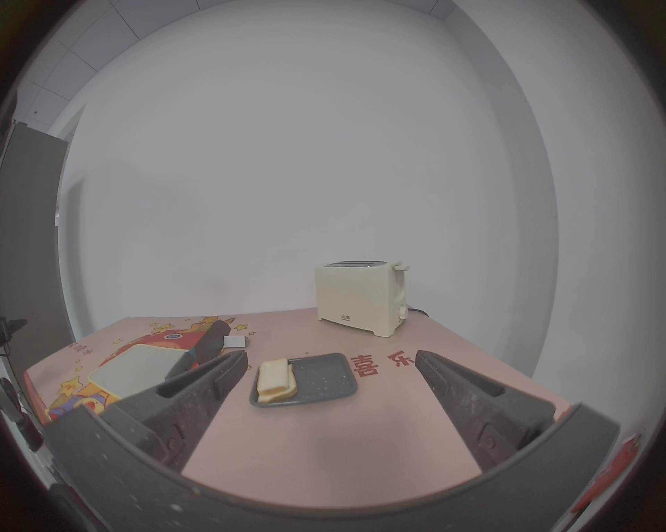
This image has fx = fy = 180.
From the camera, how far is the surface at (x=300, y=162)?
The depth is 67.1 cm.

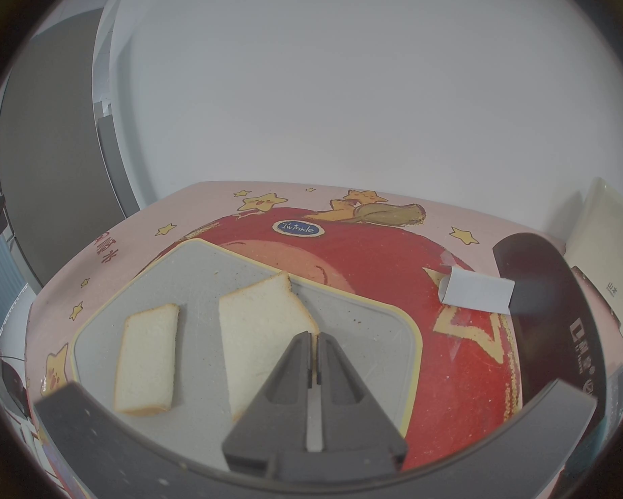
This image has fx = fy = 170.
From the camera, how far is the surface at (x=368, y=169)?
The depth is 32.3 cm.

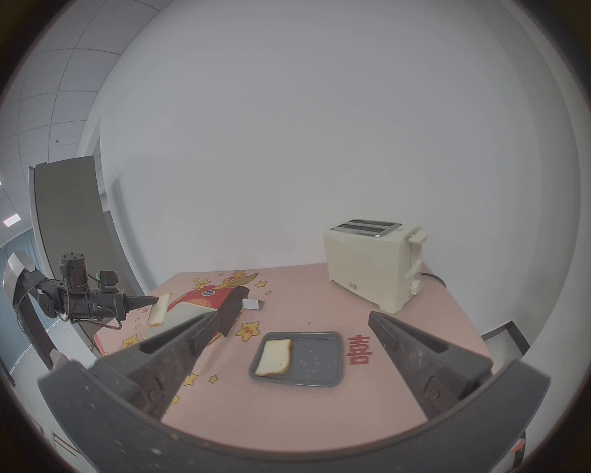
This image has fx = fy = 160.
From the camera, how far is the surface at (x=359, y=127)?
The depth is 40.1 cm.

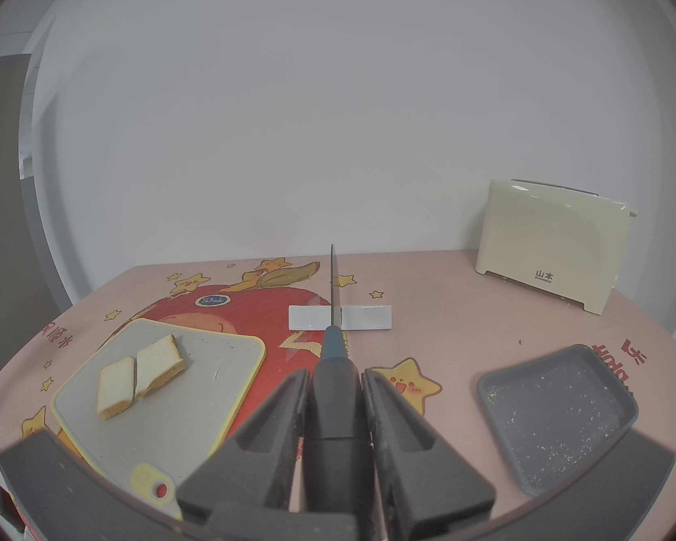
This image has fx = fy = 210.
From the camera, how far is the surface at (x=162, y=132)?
The depth is 34.1 cm.

